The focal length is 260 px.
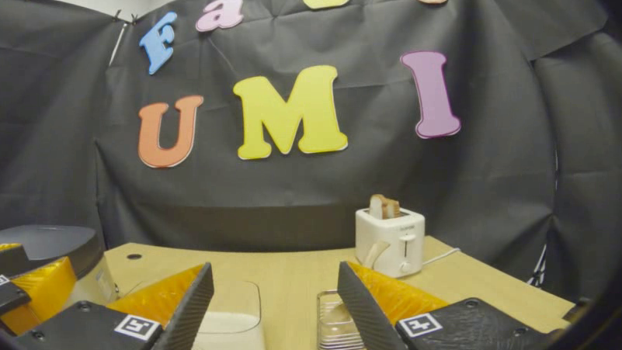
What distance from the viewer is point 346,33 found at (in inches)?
29.84

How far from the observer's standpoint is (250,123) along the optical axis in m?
0.816

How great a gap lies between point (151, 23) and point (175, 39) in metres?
0.303

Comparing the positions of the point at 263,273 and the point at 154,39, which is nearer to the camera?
the point at 263,273

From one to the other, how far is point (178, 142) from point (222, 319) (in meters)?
0.758

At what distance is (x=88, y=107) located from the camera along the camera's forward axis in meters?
0.858

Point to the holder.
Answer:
[338,326]

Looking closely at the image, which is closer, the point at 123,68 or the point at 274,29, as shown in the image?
the point at 274,29

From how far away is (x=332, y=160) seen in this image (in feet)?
2.515

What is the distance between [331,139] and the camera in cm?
76.7

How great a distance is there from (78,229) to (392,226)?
627mm

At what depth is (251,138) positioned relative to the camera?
32.10 inches

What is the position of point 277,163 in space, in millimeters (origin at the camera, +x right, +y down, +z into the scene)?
(-104, -43, 799)

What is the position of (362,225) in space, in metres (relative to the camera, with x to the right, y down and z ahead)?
(0.140, 0.151, 0.663)

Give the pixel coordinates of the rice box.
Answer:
(231, 333)

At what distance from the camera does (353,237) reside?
0.777 metres

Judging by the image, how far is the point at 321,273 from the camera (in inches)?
24.47

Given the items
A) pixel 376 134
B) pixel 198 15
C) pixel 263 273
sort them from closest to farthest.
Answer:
1. pixel 263 273
2. pixel 376 134
3. pixel 198 15

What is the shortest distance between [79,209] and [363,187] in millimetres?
1230
